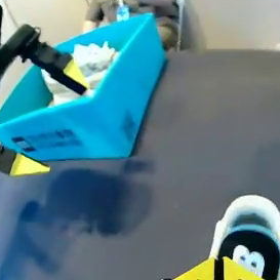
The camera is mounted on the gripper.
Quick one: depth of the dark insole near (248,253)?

roughly 14.6 centimetres

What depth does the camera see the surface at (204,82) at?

roughly 43.8 centimetres

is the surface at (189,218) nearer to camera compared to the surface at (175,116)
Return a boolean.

true

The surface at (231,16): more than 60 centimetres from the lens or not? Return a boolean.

true

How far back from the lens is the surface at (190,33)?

roughly 147.9 centimetres

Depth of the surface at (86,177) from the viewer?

roughly 40.3 centimetres

